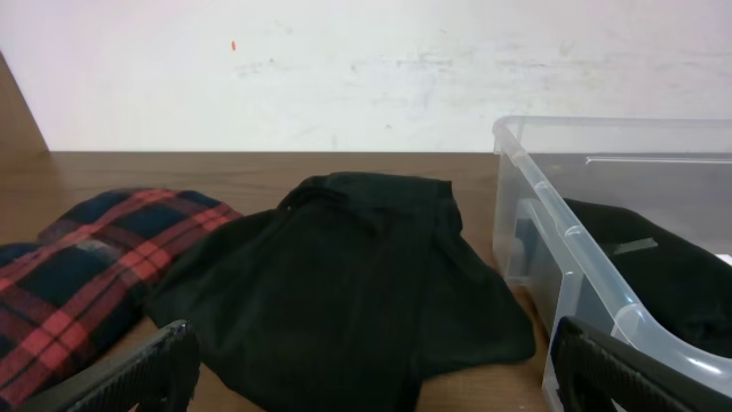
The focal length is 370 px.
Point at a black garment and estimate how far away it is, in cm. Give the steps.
Location: (344, 275)
Opposite edges: (221, 379), (465, 241)
Span in the image = sqrt((465 - 221)**2 + (379 - 241)**2) = 280 px
True span ~ 22.0 cm
Depth = focal length * true span / span in the image = 370 * 22.0 / 280 = 29.1 cm
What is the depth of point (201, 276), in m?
0.294
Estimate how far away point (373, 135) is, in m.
0.595
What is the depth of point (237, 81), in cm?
55.6
